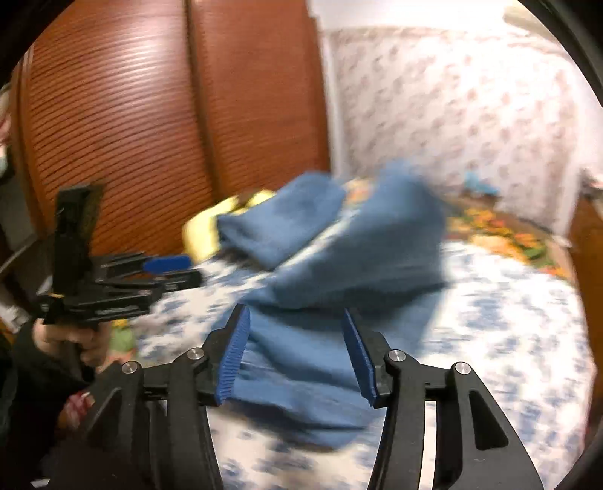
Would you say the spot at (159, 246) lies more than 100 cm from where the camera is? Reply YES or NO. NO
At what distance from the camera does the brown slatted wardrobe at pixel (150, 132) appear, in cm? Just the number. 62
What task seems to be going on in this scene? Someone seems to be handling or folding a piece of blue denim clothing on a bed using hand-held grippers.
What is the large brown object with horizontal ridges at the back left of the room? It is a wooden wardrobe with slatted doors.
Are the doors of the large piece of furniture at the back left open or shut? The doors are shut.
